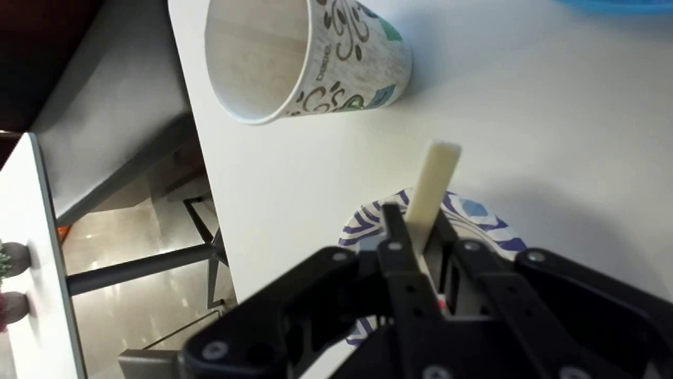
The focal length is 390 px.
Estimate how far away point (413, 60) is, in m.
0.268
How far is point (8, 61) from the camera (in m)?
1.323
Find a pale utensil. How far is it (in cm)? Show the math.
Location: (434, 181)
Opposite edges: (413, 191), (442, 201)
Span in pixels = √((442 − 413)² + (201 − 191)²) = 31 px
True span ≈ 1.2 cm
Depth = focal length × true span / span in pixels = 390 × 1.2 / 31 = 15.1 cm
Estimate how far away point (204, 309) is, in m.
2.065
